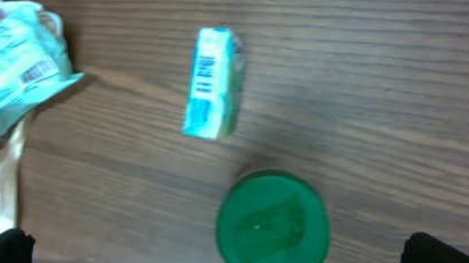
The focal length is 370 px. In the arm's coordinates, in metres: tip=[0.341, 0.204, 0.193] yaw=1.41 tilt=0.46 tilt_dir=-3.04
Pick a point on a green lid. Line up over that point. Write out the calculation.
Green lid: pixel (271, 226)
Where the gripper would land: (253, 178)
Error right in the picture: about 0.010 m
Error up in the picture: about -0.027 m
Picture right, in the arm's axes = (cos(yaw), sin(yaw)) = (cos(1.41), sin(1.41)) = (0.160, 0.987)
Picture up, in the arm's axes = (-sin(yaw), cos(yaw)) = (-0.987, 0.160)
Move = error right * picture right + error up * picture up = 0.010 * (0.160, 0.987) + (-0.027) * (-0.987, 0.160) = (0.028, 0.006) m
Target = tip + move = (0.341, 0.204) + (0.028, 0.006) = (0.369, 0.210) m
Length of the move = sqrt(0.028^2 + 0.006^2) = 0.029 m
Already lined up (within 0.02 m)? 0.029 >= 0.02, so no
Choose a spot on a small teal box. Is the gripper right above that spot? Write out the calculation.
Small teal box: pixel (219, 65)
Where the gripper would land: (253, 178)
Error right in the picture: about -0.024 m
Error up in the picture: about 0.069 m
Picture right, in the arm's axes = (cos(yaw), sin(yaw)) = (cos(1.41), sin(1.41)) = (0.160, 0.987)
Picture up, in the arm's axes = (-sin(yaw), cos(yaw)) = (-0.987, 0.160)
Move = error right * picture right + error up * picture up = -0.024 * (0.160, 0.987) + 0.069 * (-0.987, 0.160) = (-0.072, -0.013) m
Target = tip + move = (0.341, 0.204) + (-0.072, -0.013) = (0.269, 0.191) m
Length of the move = sqrt((-0.072)^2 + (-0.013)^2) = 0.073 m
Lined up (within 0.02 m)? 0.073 >= 0.02, so no
